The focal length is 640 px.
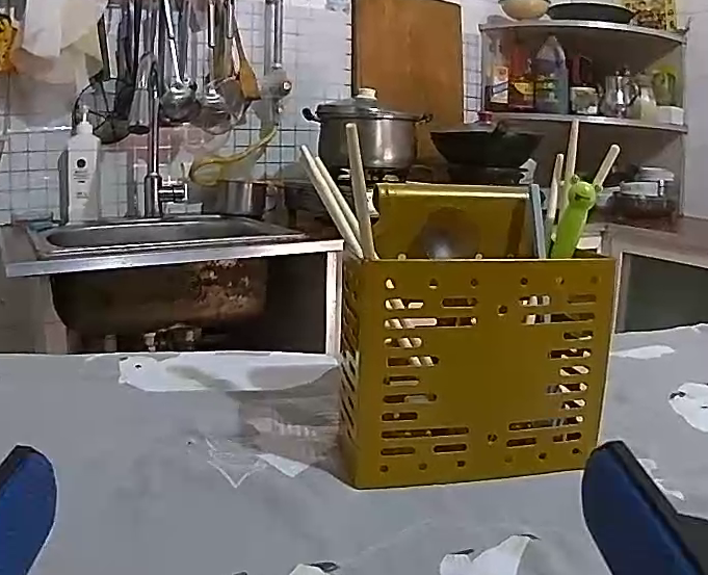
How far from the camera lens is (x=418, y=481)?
0.355 meters

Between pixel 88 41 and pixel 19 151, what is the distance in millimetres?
329

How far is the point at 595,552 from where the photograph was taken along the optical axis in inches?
11.07

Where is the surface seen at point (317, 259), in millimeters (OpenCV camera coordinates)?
(-72, -56, 1284)

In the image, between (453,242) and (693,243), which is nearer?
(453,242)

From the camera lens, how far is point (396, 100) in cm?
195.0

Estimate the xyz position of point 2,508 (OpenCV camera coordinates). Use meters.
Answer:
(-0.054, 0.035, 0.085)

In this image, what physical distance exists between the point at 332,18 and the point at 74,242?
3.482 ft

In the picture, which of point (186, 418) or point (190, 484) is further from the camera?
point (186, 418)

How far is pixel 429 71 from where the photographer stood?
2.004 meters

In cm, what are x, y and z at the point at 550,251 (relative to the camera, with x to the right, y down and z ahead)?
(12.8, -2.3, 40.5)

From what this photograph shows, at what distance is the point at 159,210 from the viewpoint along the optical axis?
1.566 m

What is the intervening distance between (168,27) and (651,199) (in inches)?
61.27

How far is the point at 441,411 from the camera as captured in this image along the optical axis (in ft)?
1.145

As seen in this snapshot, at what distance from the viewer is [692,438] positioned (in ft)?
1.296

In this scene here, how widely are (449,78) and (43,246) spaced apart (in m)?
1.457

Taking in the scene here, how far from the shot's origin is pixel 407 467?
35.2 cm

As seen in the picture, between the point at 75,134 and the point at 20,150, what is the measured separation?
0.148 meters

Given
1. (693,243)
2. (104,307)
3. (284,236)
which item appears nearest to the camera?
(104,307)

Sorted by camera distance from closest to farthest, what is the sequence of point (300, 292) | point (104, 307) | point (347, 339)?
point (347, 339) < point (104, 307) < point (300, 292)

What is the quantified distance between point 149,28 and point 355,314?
54.24 inches

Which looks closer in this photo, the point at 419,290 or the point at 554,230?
the point at 419,290

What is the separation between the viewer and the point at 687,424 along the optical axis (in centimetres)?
41.9
